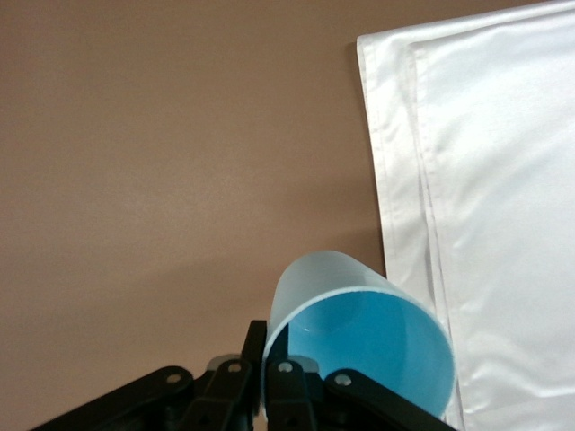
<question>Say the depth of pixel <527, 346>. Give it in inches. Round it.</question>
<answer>13</answer>
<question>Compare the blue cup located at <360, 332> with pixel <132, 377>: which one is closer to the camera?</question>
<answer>blue cup located at <360, 332></answer>
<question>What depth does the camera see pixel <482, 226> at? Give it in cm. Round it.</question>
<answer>33</answer>
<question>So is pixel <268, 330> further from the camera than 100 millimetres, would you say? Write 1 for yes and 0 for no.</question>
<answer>1</answer>
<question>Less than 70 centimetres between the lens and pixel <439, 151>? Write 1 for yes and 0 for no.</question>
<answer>1</answer>
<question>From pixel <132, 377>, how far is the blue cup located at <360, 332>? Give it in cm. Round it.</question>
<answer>26</answer>
